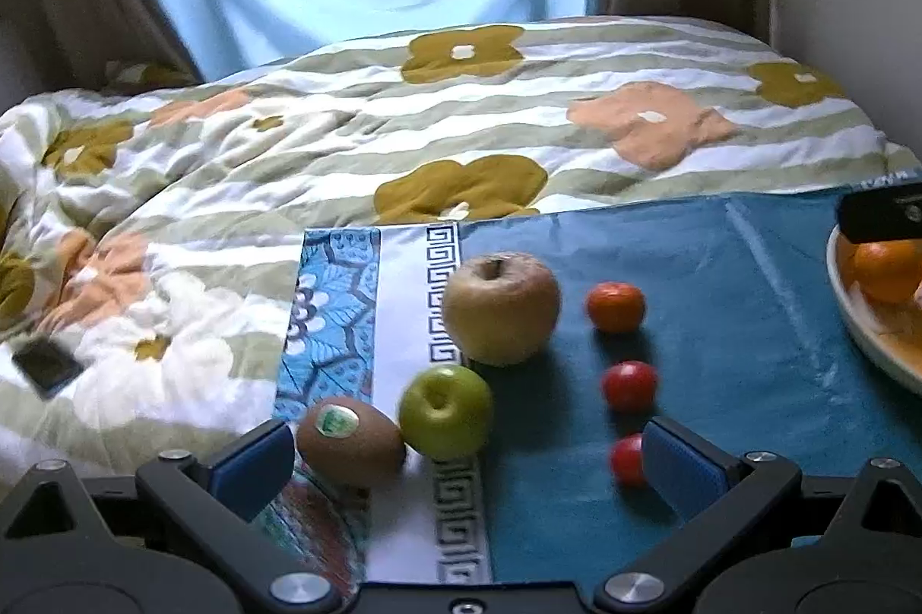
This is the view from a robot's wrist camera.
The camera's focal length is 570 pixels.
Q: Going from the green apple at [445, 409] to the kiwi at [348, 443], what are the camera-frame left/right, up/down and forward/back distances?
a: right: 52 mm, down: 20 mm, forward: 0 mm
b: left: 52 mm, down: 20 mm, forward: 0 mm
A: b
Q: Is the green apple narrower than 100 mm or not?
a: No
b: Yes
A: b
